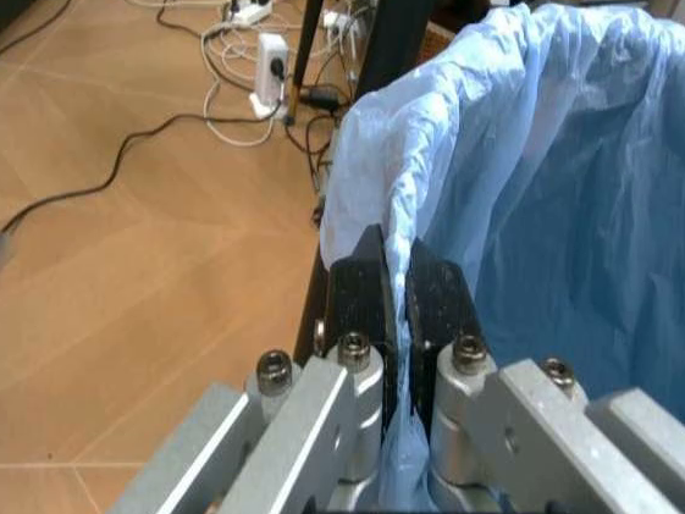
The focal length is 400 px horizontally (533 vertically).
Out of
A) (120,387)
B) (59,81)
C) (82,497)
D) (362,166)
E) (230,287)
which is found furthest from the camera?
(59,81)

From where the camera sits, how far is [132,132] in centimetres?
97.1

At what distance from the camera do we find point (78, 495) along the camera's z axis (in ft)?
1.710

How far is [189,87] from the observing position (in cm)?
114.7

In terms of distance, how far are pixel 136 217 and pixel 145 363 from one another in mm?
275

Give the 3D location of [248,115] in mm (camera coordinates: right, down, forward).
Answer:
(-265, -302, 1126)

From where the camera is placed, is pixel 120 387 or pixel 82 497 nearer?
pixel 82 497

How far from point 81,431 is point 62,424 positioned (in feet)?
0.088

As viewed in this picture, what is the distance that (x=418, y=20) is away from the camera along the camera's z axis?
0.332 metres

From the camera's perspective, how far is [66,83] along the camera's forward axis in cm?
102.4

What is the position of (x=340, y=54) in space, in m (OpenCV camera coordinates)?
(-0.006, -0.573, 1.476)

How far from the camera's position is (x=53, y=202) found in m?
0.789

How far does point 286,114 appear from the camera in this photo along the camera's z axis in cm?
114.9

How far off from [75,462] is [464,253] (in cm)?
58.7

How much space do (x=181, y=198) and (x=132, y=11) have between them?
785mm

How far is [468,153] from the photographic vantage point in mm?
150

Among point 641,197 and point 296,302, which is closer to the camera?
point 641,197

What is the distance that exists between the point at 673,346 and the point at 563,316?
48 millimetres

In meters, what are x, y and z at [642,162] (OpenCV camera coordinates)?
(0.130, -0.030, 0.164)

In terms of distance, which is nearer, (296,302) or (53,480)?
(53,480)

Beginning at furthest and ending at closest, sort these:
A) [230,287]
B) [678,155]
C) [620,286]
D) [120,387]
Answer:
[230,287]
[120,387]
[620,286]
[678,155]

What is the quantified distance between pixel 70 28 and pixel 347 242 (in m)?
1.412

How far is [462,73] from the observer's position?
4.99 inches
